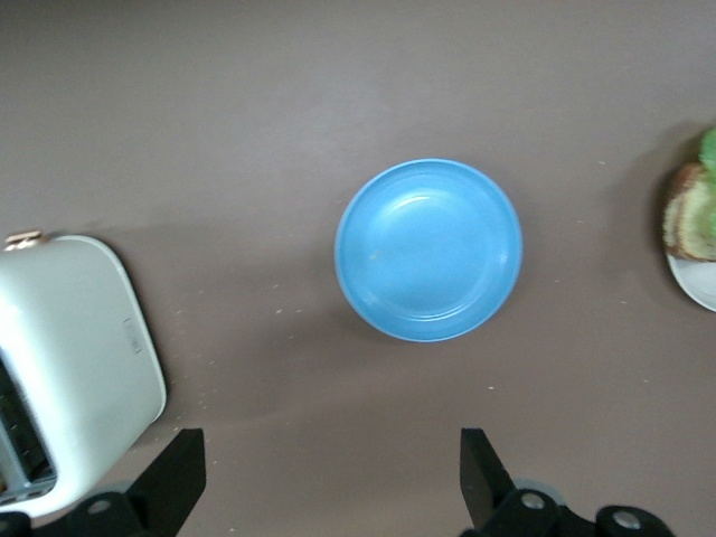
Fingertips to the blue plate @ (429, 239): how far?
Around 34 cm.
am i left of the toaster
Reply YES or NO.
NO.
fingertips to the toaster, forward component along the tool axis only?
Around 20 cm.
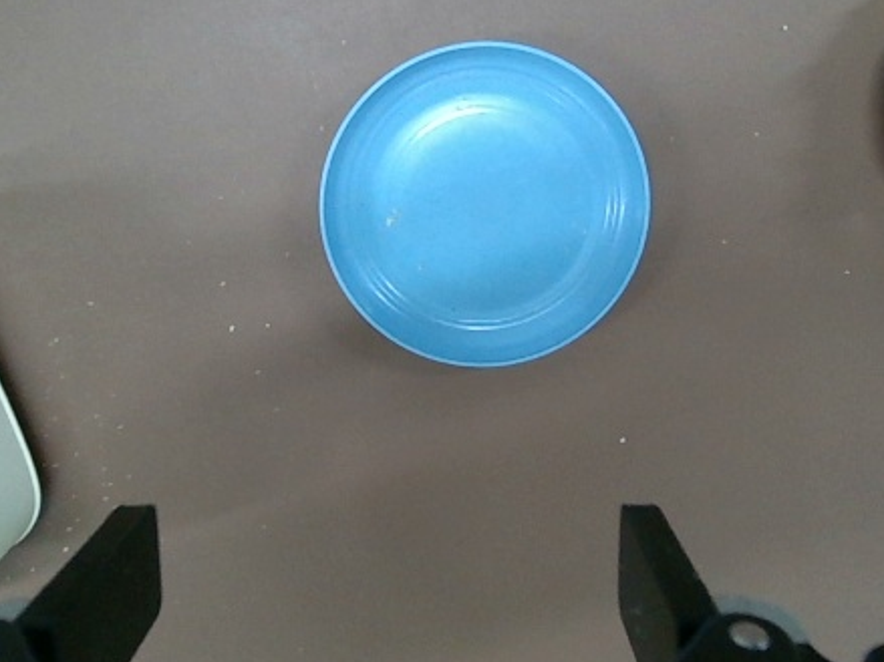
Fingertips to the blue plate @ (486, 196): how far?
Around 33 cm.
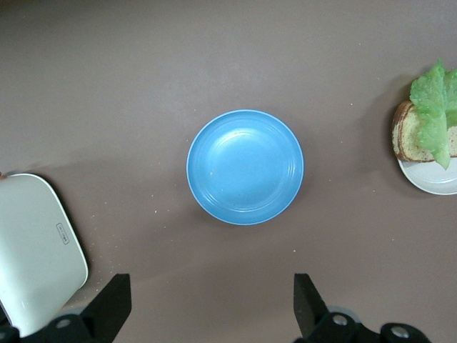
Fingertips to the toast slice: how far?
Around 42 cm.
